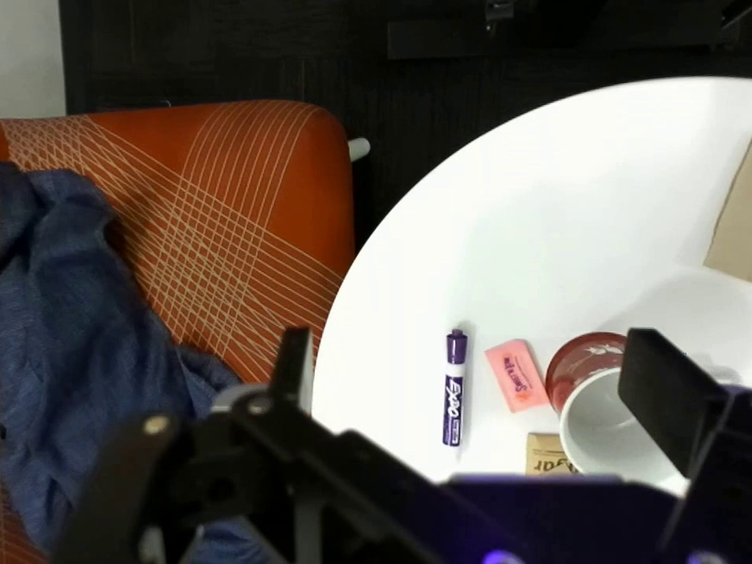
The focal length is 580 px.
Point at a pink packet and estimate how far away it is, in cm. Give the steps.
Location: (515, 375)
Edges: (504, 343), (530, 408)
Size in pixels = √((530 − 504)² + (408 − 343)²) = 70 px
Actual size ≈ 6.3 cm
Depth = focal length × actual size ÷ size in pixels = 580 × 6.3 ÷ 70 = 52.2 cm
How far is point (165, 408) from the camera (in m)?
0.80
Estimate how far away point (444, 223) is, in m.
0.48
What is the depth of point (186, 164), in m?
0.80
